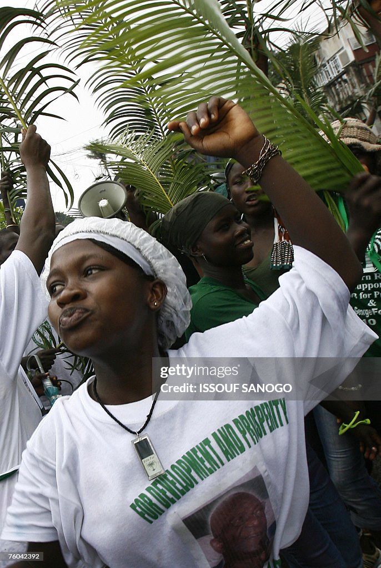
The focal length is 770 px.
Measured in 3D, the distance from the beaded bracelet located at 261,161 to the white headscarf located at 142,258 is 0.27 metres.
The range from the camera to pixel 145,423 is 1.16 metres.
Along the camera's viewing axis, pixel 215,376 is 1.21 metres out.
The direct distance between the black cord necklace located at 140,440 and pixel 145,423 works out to 0.03 metres.
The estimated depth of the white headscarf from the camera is 1.29 metres.
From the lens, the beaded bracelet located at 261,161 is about 1.16 metres away.
